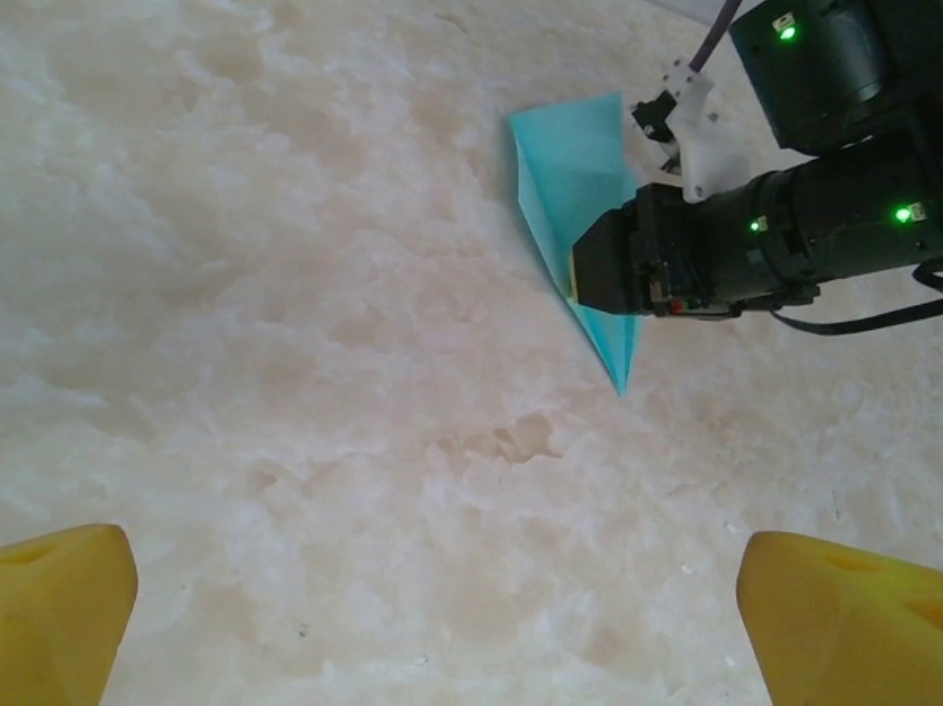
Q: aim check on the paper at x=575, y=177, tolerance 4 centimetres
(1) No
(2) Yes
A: (1)
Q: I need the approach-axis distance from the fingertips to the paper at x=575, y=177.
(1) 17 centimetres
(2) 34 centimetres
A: (2)
